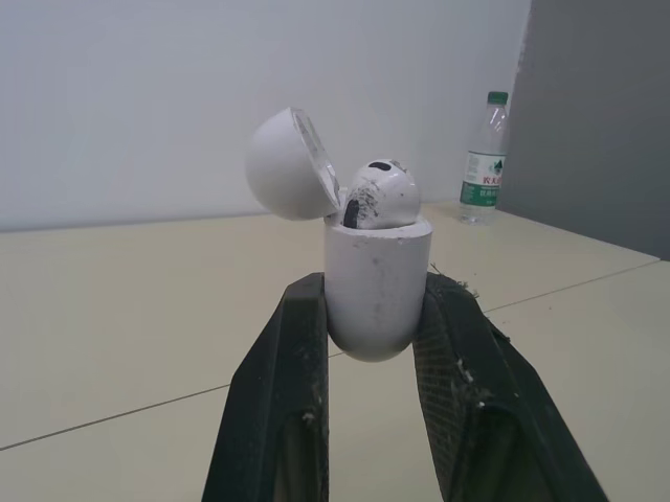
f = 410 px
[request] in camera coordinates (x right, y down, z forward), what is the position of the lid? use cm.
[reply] (-0.7, -1.2, 6.9)
